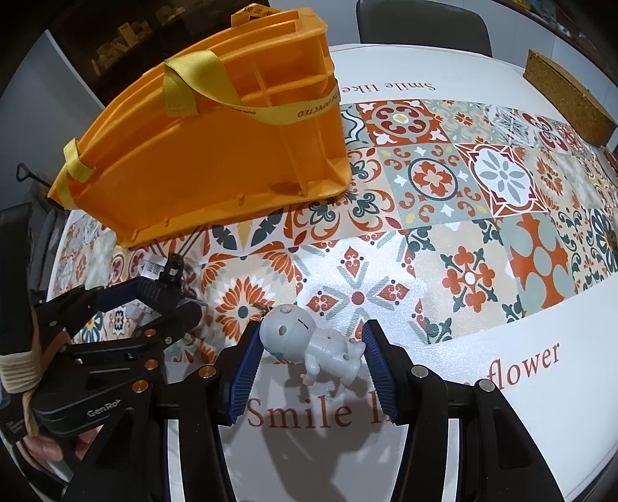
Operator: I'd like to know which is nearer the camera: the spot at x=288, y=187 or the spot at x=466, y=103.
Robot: the spot at x=288, y=187
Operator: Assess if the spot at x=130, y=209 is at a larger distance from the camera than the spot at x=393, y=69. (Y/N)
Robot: N
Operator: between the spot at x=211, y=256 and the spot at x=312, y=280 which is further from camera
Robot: the spot at x=211, y=256
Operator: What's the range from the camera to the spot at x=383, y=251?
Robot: 18.2 cm
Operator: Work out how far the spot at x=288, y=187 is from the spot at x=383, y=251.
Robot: 9.7 cm
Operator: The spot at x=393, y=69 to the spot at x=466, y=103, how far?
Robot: 14.5 cm
